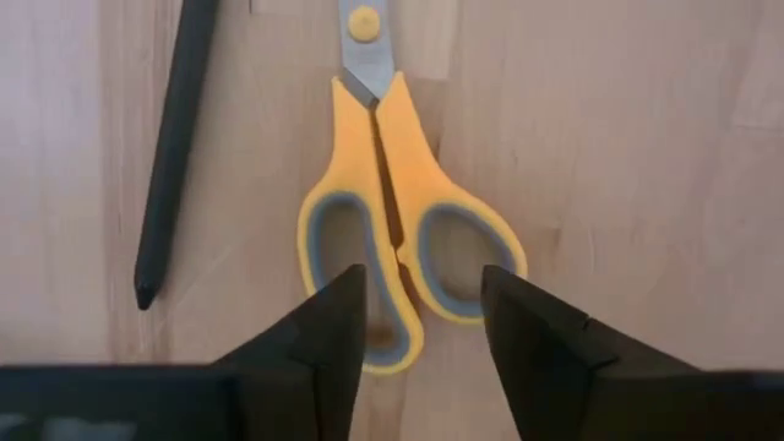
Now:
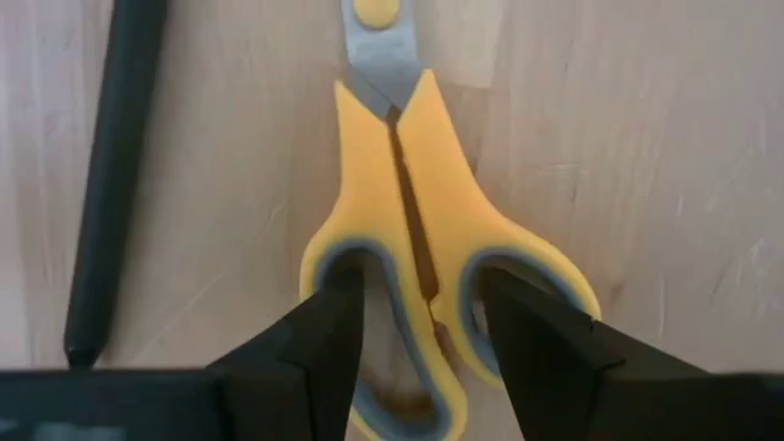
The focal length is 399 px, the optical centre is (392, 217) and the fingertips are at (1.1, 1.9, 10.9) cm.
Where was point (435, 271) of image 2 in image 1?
[401, 224]
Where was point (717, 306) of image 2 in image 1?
[637, 249]
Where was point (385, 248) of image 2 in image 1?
[363, 202]
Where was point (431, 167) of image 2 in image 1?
[399, 141]
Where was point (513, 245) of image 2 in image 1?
[459, 204]
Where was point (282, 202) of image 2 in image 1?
[292, 175]
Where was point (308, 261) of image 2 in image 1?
[305, 211]
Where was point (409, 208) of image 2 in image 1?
[383, 174]
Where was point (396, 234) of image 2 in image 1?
[372, 193]
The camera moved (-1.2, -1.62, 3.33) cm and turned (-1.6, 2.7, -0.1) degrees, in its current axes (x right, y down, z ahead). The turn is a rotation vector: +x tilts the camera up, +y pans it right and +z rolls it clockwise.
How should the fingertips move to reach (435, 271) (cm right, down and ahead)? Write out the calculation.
In image 1: (401, 224)
Lens distortion: small
With the camera's turn undone = (401, 224) rotated by (1.6, -2.7, 0.1) degrees = (382, 213)
Parallax in y = 213 − 271 = -58 px
Pixels from centre = 213 − 217 = -4 px
Depth = (focal length × move down − pixels from centre × move ahead) / parallax = (399 × (-1.62) − (-4) × 3.33) / (-58) = (-646.38 − (-13.32)) / (-58) = -633.06 / (-58) = 10.9 cm
Right of the camera = (x − centre x) × depth / focal length = (435 − 392) × 10.9 / 399 = 1.2 cm
Down from the camera = (y − centre y) × depth / focal length = (271 − 217) × 10.9 / 399 = 1.5 cm
Offset = (right, down, depth) − fingertips = (1.2, 1.5, 10.9) − (1.1, 1.9, 10.9) = (0.1, -0.4, 0.0) cm
Would closing now pinch that exact spot? yes
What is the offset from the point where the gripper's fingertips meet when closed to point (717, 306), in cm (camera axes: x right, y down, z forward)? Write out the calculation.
In image 1: (637, 249)
Lens distortion: small
With the camera's turn undone = (637, 249) rotated by (1.6, -2.7, 0.1) degrees = (611, 237)
Parallax in x = 611 − 717 = -106 px
Pixels from centre = 611 − 392 = 219 px
Depth = (focal length × move right − pixels from centre × move ahead) / parallax = (399 × (-1.2) − 219 × 3.33) / (-106) = (-478.8 − 729.27) / (-106) = -1208.07 / (-106) = 11.4 cm
Right of the camera = (x − centre x) × depth / focal length = (717 − 392) × 11.4 / 399 = 9.3 cm
Down from the camera = (y − centre y) × depth / focal length = (306 − 217) × 11.4 / 399 = 2.5 cm
Offset = (right, down, depth) − fingertips = (9.3, 2.5, 11.4) − (1.1, 1.9, 10.9) = (8.2, 0.6, 0.5) cm
Would closing now pinch that exact spot? no
